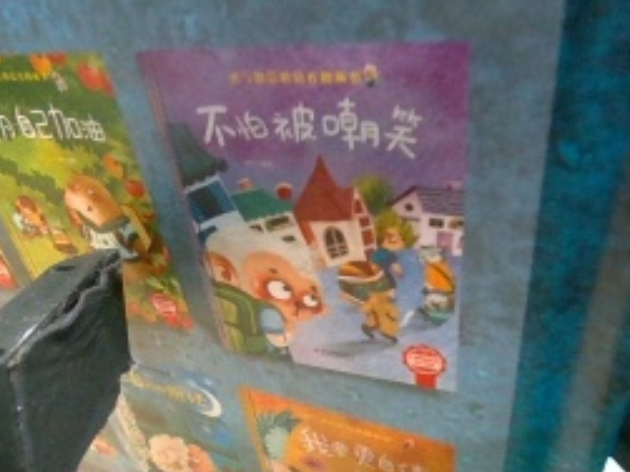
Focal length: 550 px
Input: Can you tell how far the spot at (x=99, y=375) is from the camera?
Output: roughly 8.4 centimeters
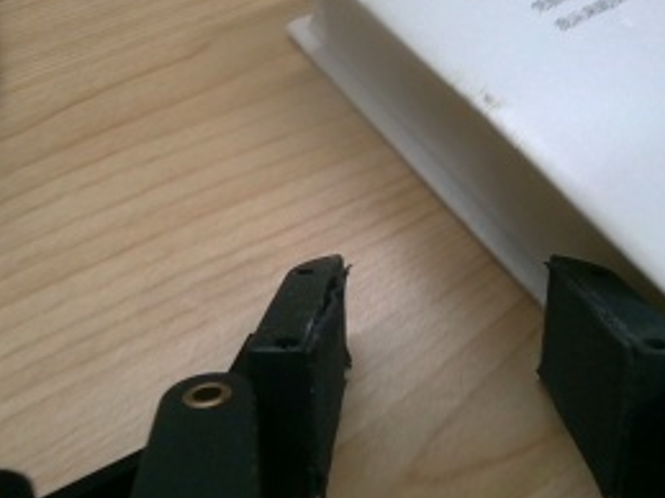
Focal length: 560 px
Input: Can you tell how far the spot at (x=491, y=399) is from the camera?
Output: roughly 10.3 centimeters
